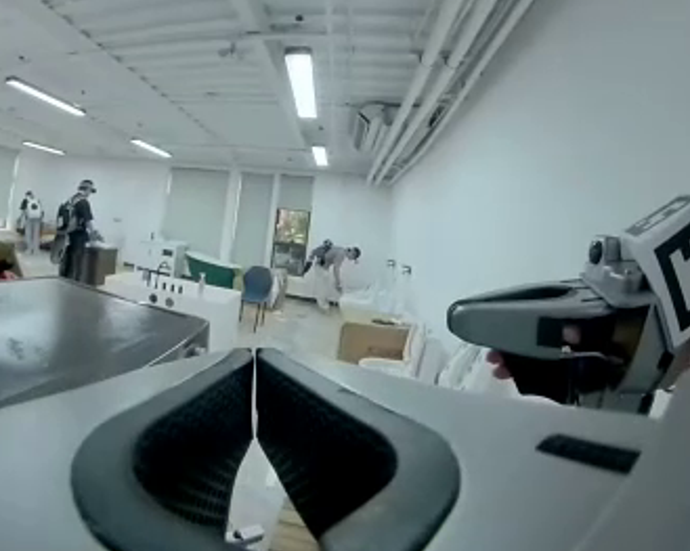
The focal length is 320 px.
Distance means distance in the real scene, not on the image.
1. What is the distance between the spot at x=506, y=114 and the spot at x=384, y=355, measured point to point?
About 7.0 feet
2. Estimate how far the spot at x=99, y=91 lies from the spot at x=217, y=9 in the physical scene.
About 7.8 feet
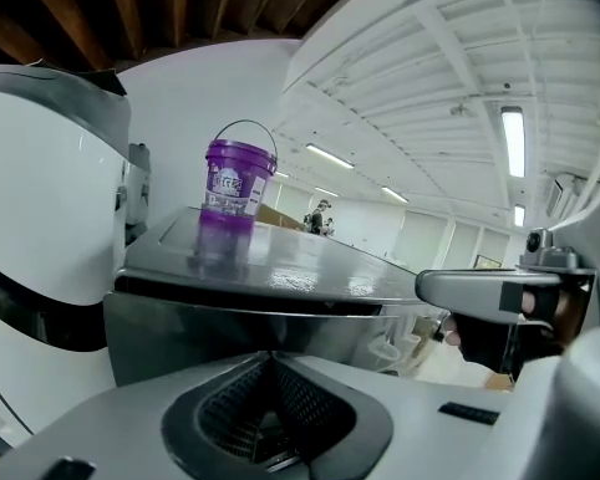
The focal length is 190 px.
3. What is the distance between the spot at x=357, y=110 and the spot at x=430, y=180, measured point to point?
About 8.2 feet
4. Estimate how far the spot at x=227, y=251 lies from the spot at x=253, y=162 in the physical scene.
About 0.9 feet
